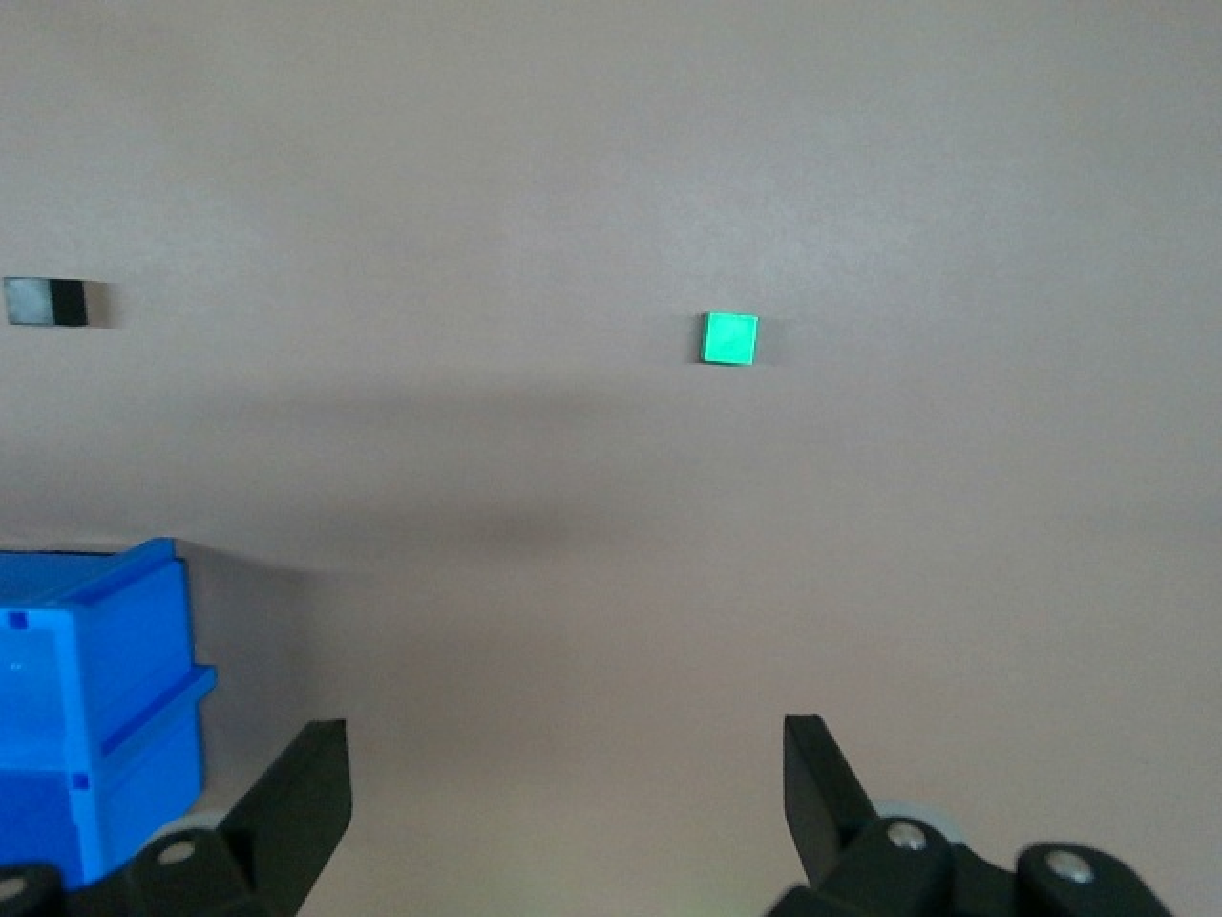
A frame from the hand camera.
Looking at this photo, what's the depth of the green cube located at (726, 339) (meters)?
It's roughly 0.540 m from the lens.
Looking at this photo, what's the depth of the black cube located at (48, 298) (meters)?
It's roughly 0.561 m from the lens.
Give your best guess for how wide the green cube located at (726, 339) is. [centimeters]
Maybe 4.0 cm.
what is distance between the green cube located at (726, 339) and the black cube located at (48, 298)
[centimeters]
About 51.7 cm.
